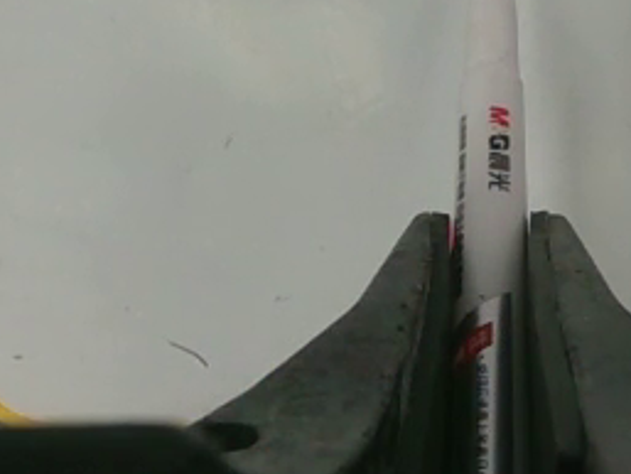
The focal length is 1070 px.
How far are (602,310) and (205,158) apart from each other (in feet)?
0.60

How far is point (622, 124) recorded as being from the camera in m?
0.23

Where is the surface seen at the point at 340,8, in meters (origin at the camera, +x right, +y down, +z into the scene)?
(0.006, -0.052, 0.241)

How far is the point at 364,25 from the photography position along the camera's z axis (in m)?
0.24

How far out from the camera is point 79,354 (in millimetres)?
331

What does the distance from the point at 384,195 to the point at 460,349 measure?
14.6 cm

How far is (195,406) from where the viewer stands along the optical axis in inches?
12.95

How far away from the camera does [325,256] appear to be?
0.929 ft

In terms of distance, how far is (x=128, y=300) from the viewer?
31.4 cm

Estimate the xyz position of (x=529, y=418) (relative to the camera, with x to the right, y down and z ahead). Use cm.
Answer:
(2.3, 1.9, 11.2)

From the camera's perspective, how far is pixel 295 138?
0.869 ft

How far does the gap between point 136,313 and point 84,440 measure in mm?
282

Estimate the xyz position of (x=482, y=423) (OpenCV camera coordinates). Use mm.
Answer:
(18, 19, 112)

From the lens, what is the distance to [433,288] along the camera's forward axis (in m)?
0.12

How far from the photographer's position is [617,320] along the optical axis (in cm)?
10.2
